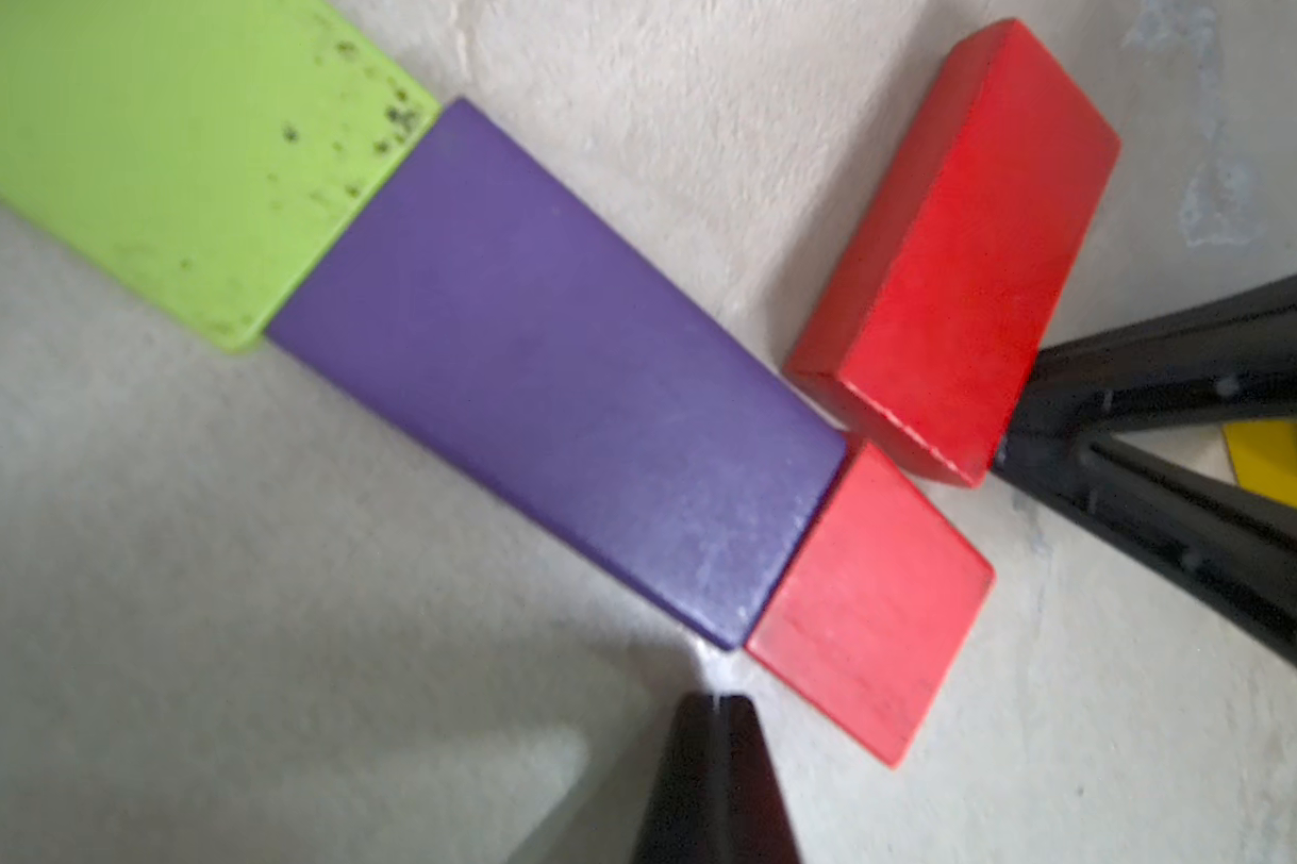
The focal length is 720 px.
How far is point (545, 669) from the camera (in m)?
0.09
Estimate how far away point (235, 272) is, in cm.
6.5
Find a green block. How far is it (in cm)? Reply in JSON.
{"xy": [55, 40], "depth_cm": 6.1}
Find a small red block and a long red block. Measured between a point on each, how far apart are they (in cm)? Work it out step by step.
Small red block: at (869, 604), depth ≈ 9.3 cm
Long red block: at (951, 252), depth ≈ 10.2 cm
Gap in the image plane ≈ 4.6 cm
Depth gap = 10.2 − 9.3 = 0.9 cm
Total distance = √(gap in the image plane² + depth gap²) = √(4.6² + 0.9²) = 4.7 cm
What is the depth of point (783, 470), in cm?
8.7
